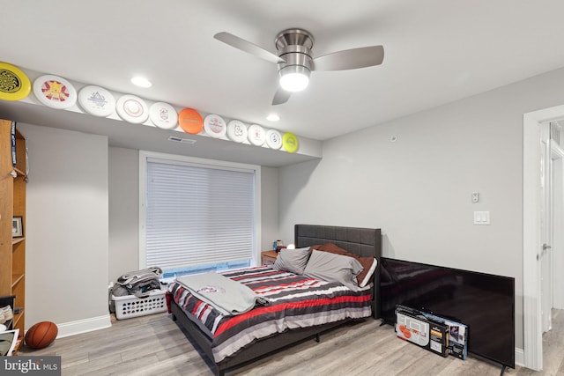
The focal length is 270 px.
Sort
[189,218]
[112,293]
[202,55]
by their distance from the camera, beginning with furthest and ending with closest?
[189,218] > [112,293] > [202,55]

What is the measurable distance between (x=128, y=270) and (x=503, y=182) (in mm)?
4744

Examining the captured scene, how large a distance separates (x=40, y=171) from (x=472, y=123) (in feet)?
15.2

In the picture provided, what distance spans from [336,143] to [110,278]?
389 cm

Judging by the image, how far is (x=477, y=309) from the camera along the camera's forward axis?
2.52 m

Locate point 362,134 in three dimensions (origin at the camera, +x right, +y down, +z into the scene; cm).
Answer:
(119, -79, 397)

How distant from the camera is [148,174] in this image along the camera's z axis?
417 centimetres

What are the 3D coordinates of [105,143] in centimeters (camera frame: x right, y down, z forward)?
(-214, -53, 325)

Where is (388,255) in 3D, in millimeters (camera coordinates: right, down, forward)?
(1402, 896, 3555)

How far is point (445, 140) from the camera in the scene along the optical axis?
10.0 feet

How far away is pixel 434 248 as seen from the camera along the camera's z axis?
3.09 m

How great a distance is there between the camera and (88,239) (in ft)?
10.2

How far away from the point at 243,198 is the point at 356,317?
9.58ft

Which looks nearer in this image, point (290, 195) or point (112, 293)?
point (112, 293)

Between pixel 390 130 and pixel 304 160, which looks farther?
pixel 304 160

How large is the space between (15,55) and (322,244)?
3964 millimetres

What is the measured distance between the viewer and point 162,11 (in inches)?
64.6

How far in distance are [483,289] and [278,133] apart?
301 cm

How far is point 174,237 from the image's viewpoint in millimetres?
4348

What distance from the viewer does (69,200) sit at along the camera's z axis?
3.01 m

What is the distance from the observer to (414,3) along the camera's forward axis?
62.5 inches

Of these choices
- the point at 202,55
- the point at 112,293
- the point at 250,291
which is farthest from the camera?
the point at 112,293

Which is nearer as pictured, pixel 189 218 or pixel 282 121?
pixel 282 121
